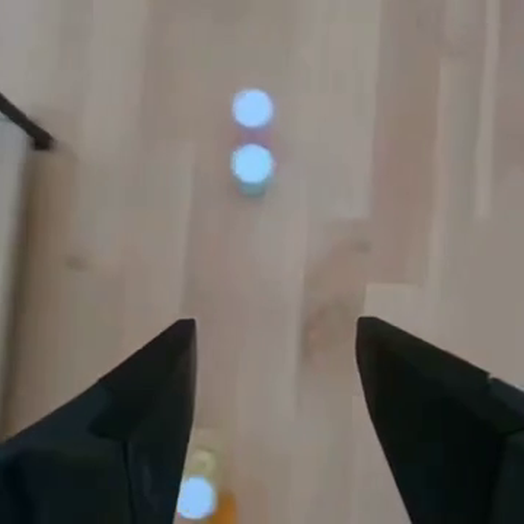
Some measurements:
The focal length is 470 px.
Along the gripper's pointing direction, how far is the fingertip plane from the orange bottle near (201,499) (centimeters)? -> Roughly 13.2 cm ahead of the tips.
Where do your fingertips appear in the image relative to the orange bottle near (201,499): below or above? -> In the image, the fingertips are above the orange bottle near (201,499).
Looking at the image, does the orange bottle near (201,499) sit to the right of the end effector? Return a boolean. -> false
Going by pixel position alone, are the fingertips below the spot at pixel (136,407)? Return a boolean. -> False.
